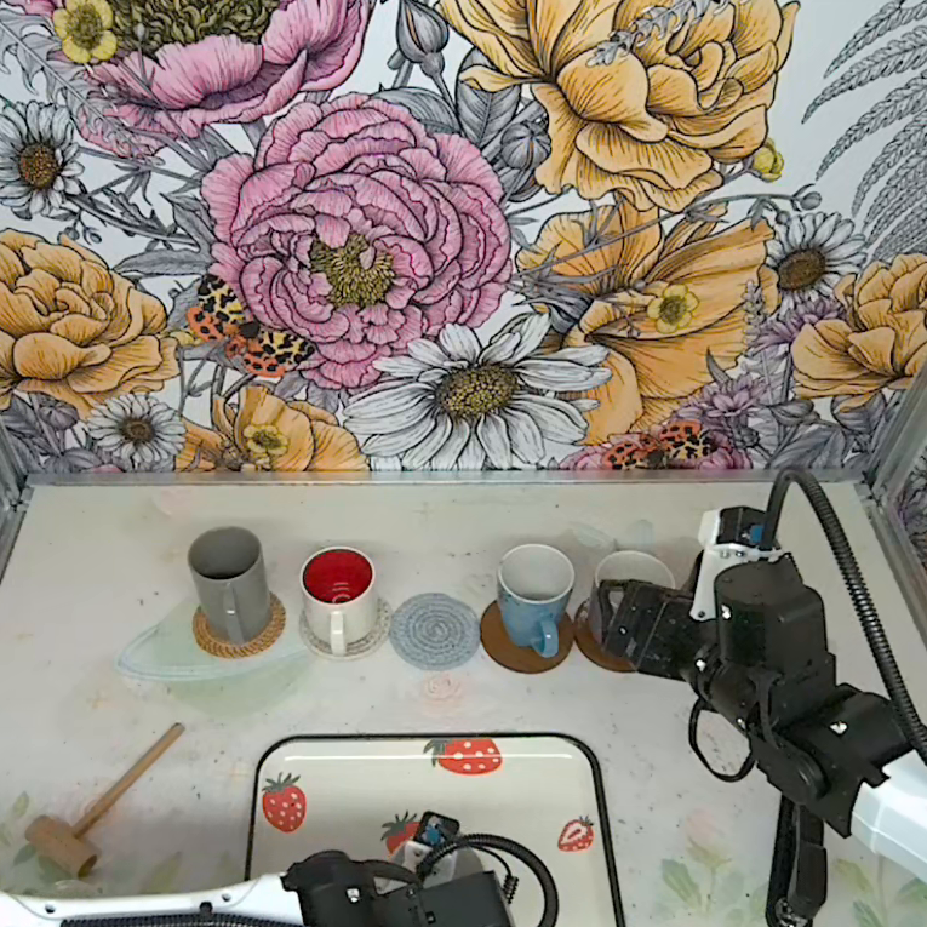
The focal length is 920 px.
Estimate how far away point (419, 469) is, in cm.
129.4
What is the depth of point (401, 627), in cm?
108.3
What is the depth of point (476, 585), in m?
1.136
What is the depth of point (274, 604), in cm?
109.6
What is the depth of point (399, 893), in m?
0.596
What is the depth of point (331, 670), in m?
1.059
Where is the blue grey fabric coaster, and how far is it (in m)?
(433, 630), 1.079 m
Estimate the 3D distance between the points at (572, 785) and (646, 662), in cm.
27.0
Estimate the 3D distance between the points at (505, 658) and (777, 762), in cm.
47.8
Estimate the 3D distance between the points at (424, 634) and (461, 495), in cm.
26.3
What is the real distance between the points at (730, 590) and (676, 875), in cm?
39.9
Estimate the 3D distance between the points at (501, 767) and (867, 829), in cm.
45.3
